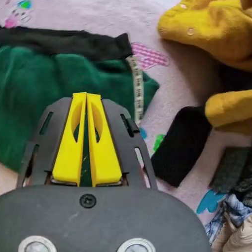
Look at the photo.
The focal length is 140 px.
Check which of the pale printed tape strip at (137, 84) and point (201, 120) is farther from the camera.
Point (201, 120).
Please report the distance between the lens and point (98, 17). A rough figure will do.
27 centimeters.
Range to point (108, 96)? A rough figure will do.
26 centimeters.
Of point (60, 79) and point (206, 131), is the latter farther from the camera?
Yes.
